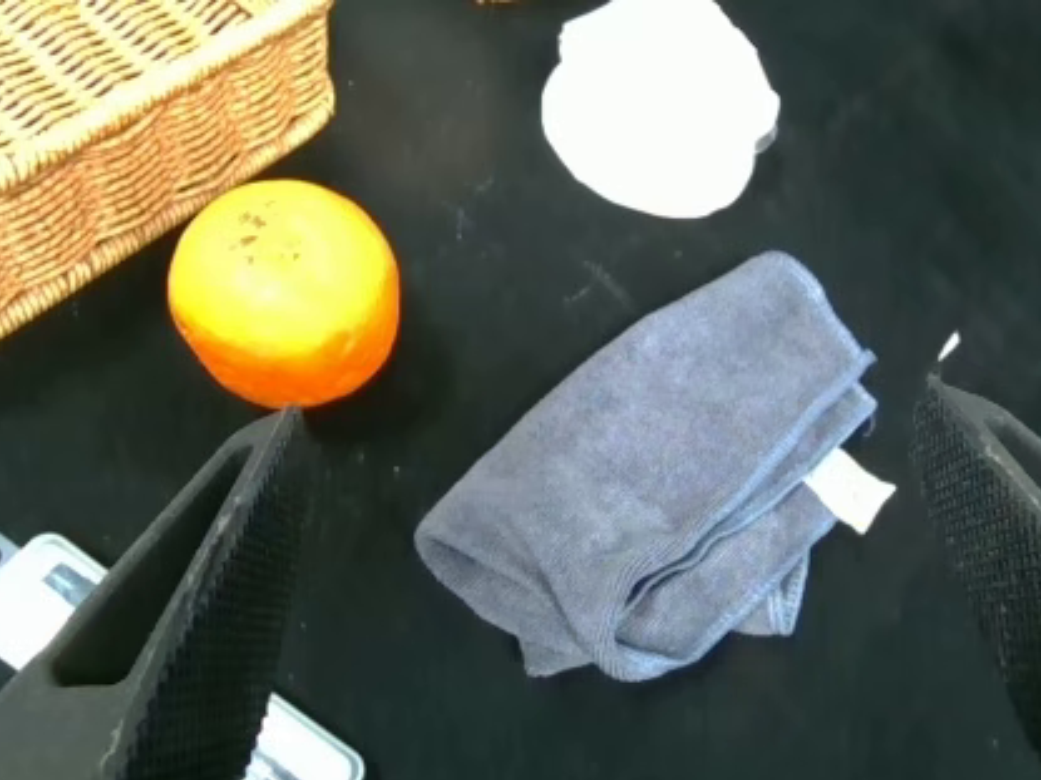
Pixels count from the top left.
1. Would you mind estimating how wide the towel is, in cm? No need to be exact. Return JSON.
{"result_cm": 12}
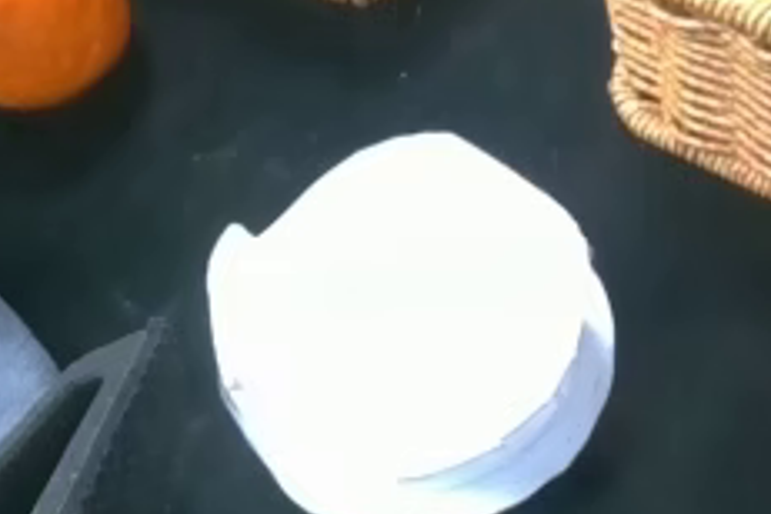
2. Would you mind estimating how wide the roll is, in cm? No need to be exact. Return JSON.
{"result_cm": 10}
